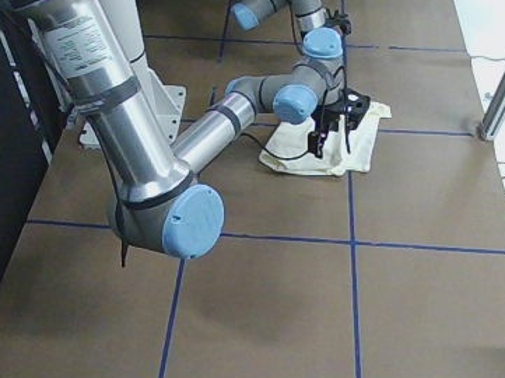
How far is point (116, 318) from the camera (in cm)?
111.6
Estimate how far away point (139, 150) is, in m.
0.716
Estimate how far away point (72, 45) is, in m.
0.631
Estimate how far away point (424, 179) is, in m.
1.355
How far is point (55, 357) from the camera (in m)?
1.065
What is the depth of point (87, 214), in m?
1.282
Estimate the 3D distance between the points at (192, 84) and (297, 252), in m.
0.688
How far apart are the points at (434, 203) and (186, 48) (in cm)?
95.2
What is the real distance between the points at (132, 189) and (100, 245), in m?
0.517
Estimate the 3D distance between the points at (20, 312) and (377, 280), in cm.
79.3
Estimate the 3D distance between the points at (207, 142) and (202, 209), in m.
0.252
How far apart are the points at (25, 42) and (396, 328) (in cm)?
111.0
